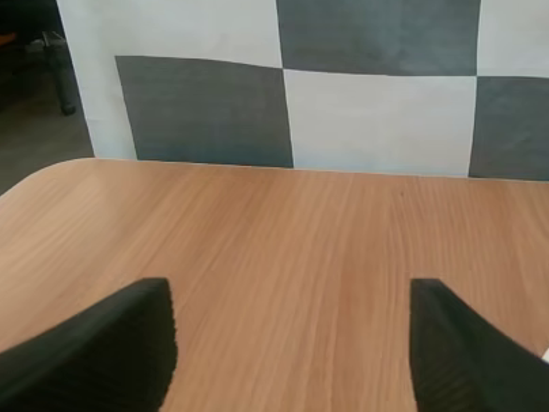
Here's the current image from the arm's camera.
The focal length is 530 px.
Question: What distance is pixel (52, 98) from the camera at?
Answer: Its depth is about 2.234 m.

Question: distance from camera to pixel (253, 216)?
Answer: Close to 0.415 m.

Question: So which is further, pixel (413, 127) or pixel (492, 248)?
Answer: I'd go with pixel (413, 127).

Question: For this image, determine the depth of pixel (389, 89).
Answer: 0.398 m, roughly.

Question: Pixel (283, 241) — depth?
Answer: Around 0.382 m.

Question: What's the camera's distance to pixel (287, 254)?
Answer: It's about 0.370 m away.

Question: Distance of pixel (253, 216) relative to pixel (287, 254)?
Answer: The distance is about 0.057 m.

